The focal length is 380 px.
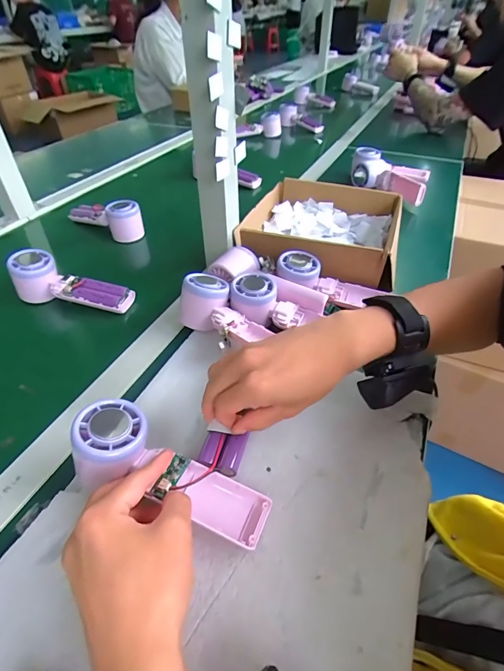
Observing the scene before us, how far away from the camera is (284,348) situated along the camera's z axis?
0.299m

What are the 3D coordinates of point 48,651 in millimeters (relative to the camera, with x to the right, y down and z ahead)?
(-128, 200, 237)

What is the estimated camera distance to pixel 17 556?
27.9 cm

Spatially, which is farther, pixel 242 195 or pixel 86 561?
pixel 242 195

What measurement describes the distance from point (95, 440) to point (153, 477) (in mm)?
54

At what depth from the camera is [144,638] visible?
0.187 meters

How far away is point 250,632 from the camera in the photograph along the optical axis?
24.5cm

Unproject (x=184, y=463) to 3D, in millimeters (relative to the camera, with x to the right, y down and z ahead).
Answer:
(-56, 105, 310)

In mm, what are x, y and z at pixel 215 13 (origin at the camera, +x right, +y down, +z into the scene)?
(-36, -316, 370)

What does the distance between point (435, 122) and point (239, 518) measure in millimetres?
1258

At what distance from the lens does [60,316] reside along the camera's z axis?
53.6 cm

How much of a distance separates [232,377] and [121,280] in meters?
0.496

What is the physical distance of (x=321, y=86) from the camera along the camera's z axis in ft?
6.456

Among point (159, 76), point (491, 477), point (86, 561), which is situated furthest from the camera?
point (159, 76)

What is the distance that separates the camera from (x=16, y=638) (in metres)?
0.242

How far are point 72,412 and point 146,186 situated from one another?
0.624m

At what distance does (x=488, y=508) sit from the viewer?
45.0 centimetres

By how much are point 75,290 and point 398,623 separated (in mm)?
486

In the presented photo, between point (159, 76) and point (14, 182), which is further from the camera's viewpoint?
point (159, 76)

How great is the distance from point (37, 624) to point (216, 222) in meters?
0.439

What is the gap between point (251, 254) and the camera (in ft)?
1.656

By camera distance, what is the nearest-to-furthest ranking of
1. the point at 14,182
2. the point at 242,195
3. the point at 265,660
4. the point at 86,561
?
the point at 86,561 < the point at 265,660 < the point at 14,182 < the point at 242,195

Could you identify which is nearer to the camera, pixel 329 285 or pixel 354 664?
pixel 354 664
